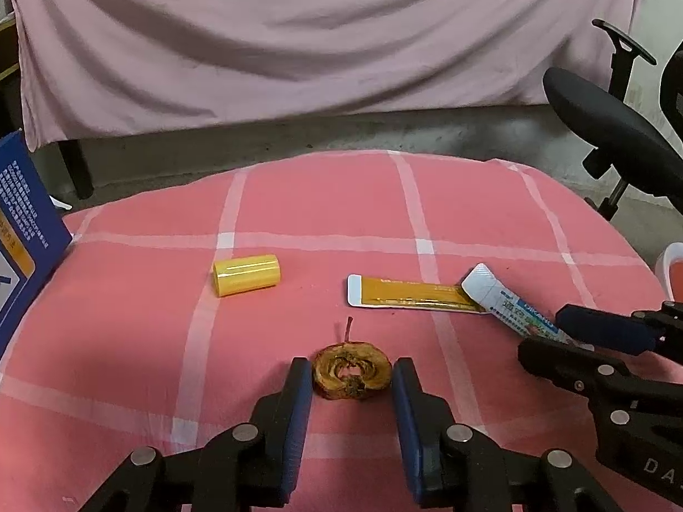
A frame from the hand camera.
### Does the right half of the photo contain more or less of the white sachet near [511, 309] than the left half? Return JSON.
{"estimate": "more"}

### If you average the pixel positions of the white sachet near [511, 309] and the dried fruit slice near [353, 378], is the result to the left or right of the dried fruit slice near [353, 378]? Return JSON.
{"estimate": "right"}

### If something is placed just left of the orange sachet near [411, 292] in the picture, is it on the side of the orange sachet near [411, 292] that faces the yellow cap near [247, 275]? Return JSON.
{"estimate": "yes"}

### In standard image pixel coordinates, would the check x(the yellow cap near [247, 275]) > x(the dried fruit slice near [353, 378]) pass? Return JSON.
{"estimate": "no"}

